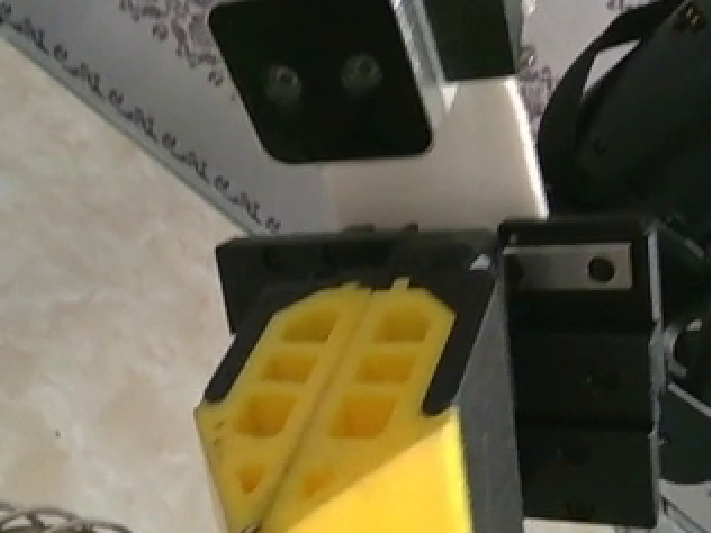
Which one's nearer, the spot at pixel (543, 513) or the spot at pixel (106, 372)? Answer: spot at pixel (543, 513)
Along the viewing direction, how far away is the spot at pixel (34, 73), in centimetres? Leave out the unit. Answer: 68.1
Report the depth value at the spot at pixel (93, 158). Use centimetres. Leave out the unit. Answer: 66.1
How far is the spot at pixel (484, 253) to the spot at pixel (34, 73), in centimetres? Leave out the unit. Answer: 58.5
